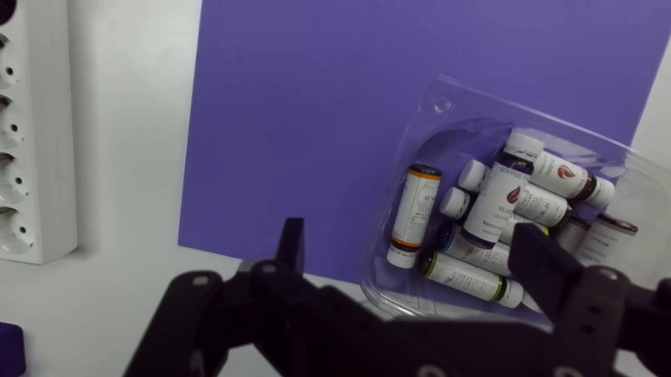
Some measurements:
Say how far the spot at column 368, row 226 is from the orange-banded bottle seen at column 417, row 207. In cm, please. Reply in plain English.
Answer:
The real-world distance between the spot at column 368, row 226 and the orange-banded bottle seen at column 417, row 207 is approximately 5.1cm.
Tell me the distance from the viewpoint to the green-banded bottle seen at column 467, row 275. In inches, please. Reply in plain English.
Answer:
In this image, the depth of the green-banded bottle seen at column 467, row 275 is roughly 11.3in.
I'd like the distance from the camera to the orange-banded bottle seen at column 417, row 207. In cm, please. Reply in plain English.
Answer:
The camera is separated from the orange-banded bottle seen at column 417, row 207 by 27.8cm.
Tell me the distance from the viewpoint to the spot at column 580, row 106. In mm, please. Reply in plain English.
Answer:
Seen from the camera, the spot at column 580, row 106 lies at a depth of 280mm.
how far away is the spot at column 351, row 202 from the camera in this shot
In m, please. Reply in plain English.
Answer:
The spot at column 351, row 202 lies at roughly 0.309m from the camera.
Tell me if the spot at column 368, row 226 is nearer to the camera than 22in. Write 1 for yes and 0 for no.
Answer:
1
